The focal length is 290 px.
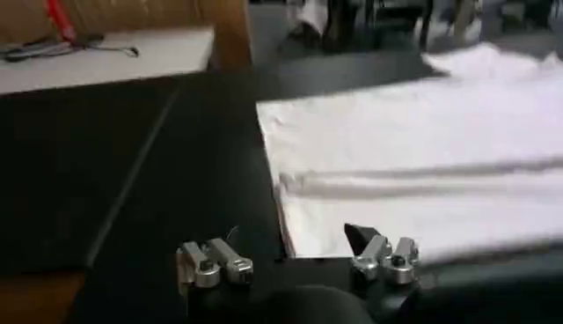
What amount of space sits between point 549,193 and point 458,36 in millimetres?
1850

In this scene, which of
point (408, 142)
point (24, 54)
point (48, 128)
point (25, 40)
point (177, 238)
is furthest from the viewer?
point (25, 40)

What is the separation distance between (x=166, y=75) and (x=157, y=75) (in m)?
0.048

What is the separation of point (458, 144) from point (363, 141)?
121mm

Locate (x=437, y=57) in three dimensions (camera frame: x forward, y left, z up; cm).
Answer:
(61.6, -33.8, 22.3)

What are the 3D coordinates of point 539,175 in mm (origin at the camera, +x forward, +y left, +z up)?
(325, -293, -15)

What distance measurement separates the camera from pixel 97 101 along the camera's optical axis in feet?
2.043

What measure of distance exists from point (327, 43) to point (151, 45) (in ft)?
3.963

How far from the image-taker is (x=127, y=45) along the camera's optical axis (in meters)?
1.028

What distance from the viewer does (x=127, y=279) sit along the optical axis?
28.0cm

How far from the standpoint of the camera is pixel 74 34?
126.1 cm

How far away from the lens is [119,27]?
1.273 metres

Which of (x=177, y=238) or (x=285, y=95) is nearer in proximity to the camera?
(x=177, y=238)

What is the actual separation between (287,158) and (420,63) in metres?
0.405

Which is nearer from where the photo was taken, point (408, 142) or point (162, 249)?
point (162, 249)

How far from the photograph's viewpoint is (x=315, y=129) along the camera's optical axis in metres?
0.447

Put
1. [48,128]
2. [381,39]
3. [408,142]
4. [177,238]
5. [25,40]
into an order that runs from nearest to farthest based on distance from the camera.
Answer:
[177,238]
[408,142]
[48,128]
[25,40]
[381,39]

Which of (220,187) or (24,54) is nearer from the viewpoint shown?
(220,187)

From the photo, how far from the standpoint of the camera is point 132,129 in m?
0.511

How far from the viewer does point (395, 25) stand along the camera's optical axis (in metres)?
1.643

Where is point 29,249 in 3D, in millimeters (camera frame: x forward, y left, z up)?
(320, 277, -97)

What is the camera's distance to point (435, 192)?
32.2cm

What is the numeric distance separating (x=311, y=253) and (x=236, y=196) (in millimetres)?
124
